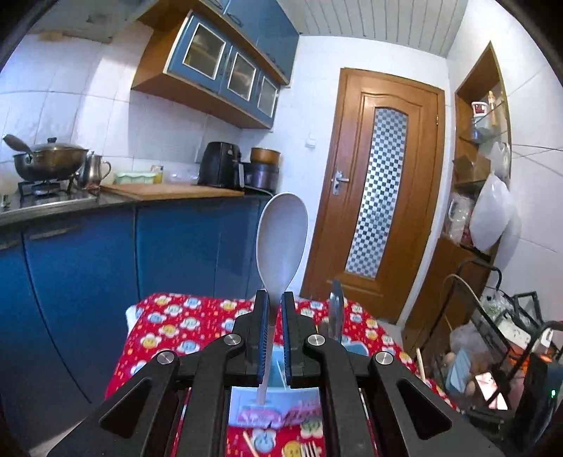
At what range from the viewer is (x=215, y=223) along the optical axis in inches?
38.45

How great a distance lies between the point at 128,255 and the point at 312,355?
69.8cm

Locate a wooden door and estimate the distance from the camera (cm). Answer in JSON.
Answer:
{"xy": [373, 189], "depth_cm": 141.8}

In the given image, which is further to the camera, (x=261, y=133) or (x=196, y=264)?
(x=261, y=133)

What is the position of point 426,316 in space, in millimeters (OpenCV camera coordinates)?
(972, 491, 1104)

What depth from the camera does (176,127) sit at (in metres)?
1.112

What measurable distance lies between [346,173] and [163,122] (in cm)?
126.7

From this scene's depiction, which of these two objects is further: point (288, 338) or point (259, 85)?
point (259, 85)

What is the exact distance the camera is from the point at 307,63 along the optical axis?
137.4cm

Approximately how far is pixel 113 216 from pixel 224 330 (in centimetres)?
45.2

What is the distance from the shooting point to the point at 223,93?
38.57 inches

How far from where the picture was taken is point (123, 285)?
57.4cm

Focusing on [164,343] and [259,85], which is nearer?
[164,343]

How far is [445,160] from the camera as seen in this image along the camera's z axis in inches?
45.20

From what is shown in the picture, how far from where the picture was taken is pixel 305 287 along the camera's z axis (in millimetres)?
1733

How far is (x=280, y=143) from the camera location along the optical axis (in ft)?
5.296

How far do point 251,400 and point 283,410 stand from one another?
47 millimetres

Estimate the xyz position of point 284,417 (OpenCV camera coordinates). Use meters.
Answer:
(0.010, 0.224, 0.209)
